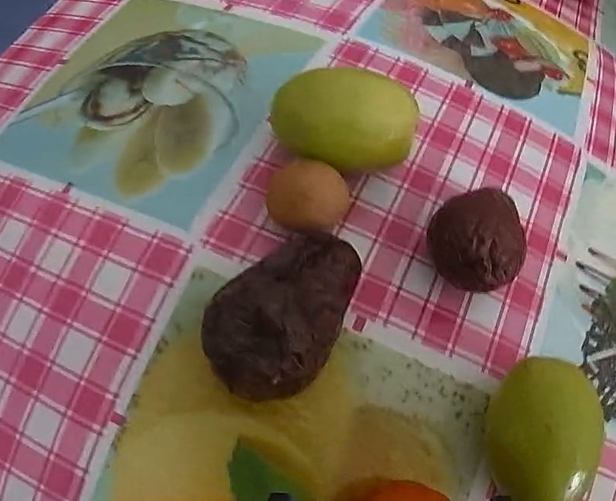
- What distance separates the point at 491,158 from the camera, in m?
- 0.191 meters.
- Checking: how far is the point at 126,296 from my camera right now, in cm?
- 15.4 centimeters.
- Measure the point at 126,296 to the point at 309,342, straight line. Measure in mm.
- 72 millimeters.
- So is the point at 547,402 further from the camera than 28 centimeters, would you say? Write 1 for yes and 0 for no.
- 0
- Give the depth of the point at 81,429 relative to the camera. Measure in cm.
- 13.3 centimeters.
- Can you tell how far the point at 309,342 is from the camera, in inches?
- 4.7 inches.
